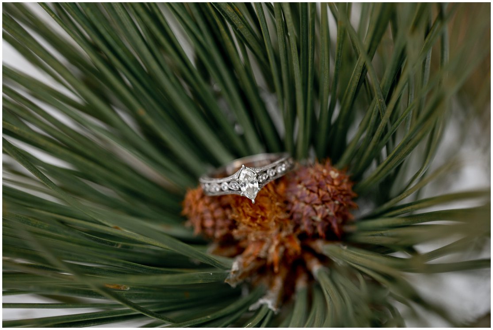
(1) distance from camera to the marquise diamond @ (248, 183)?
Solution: About 9.9 cm
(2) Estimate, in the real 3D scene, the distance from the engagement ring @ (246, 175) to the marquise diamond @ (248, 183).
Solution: About 0.2 cm
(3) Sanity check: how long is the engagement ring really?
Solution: About 2.1 cm
